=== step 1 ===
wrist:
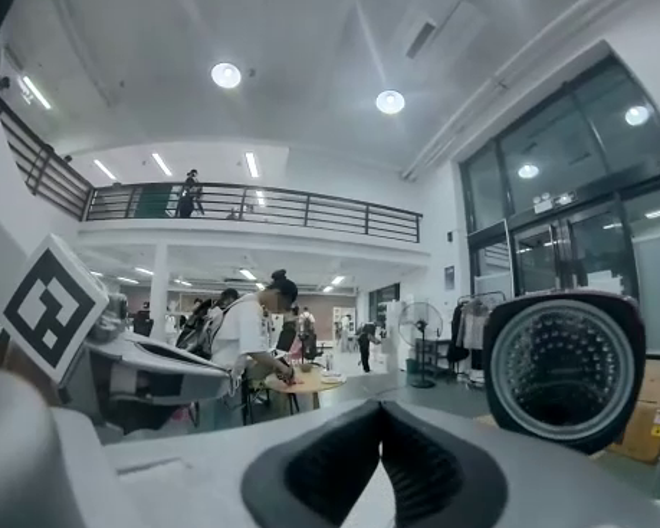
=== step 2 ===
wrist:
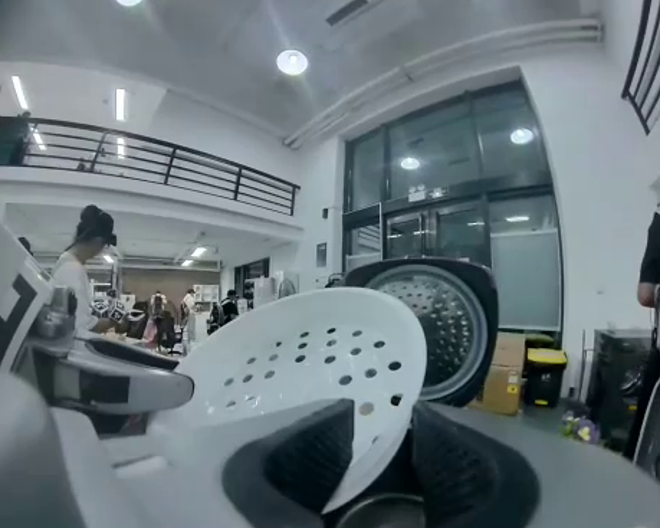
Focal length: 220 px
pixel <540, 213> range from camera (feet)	6.1
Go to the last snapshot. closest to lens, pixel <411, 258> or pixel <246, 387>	pixel <246, 387>
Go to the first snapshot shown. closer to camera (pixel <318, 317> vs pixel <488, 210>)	pixel <488, 210>
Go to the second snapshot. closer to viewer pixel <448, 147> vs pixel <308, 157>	pixel <448, 147>
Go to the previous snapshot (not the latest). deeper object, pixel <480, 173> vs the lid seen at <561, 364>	pixel <480, 173>
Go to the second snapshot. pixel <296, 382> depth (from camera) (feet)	0.5
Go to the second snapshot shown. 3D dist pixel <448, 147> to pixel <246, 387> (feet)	12.7
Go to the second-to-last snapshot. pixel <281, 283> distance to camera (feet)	4.8
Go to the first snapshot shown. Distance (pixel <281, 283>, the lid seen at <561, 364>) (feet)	4.7
